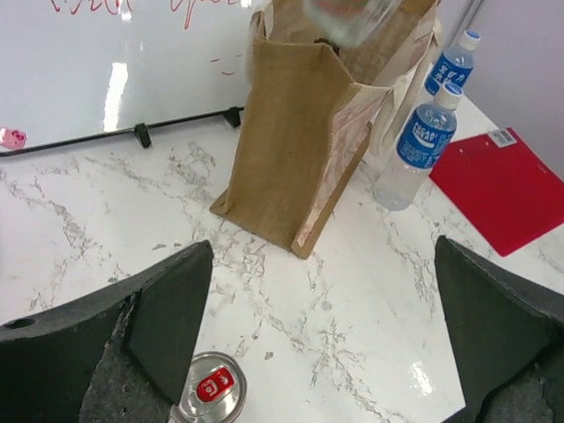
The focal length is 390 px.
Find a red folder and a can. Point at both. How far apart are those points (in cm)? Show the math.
Red folder: at (491, 174), depth ~ 75.1 cm
Can: at (214, 394), depth ~ 26.1 cm
Difference across the image ~ 43.1 cm
Depth difference = 75.1 - 26.1 = 49.0 cm
Total distance = sqrt(difference across the image**2 + depth difference**2) = sqrt(43.1**2 + 49.0**2) = 65.3 cm
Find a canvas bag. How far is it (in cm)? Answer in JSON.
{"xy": [315, 103], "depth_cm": 39.1}
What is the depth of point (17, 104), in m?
0.470
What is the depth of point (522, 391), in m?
0.083
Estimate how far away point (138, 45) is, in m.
0.532
